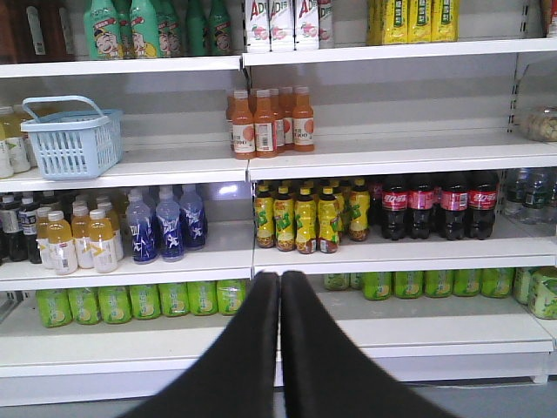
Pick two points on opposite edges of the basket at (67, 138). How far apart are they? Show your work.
Real size ≈ 24.8 cm
Edge pixels: (30, 138), (120, 138)
Size in pixels = 120 - 30 = 90 px
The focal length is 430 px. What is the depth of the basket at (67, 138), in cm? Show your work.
Distance = focal length · real size / size in pixels = 430 · 24.8 / 90 = 118.5 cm
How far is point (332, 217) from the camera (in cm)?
126.8
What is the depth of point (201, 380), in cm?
6.8
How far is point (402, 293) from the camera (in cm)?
150.0
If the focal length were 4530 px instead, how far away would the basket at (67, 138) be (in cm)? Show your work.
Distance = focal length · real size / size in pixels = 4530 · 24.8 / 90 = 1248.3 cm
